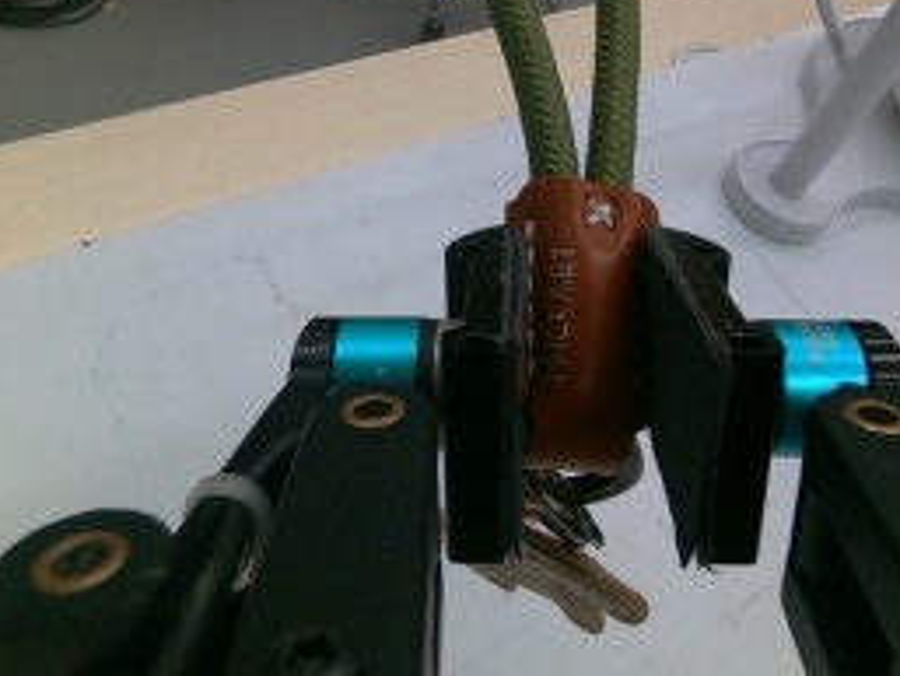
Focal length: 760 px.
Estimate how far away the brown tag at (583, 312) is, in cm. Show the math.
Actual span: about 4.2 cm
Edges: (583, 180), (583, 471)
Apparent span = 471 - 180 = 291 px
Depth = focal length * actual span / apparent span = 760 * 4.2 / 291 = 11.0 cm
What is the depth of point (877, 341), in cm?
8.3
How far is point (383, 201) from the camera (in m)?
0.345
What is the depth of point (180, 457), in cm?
26.4
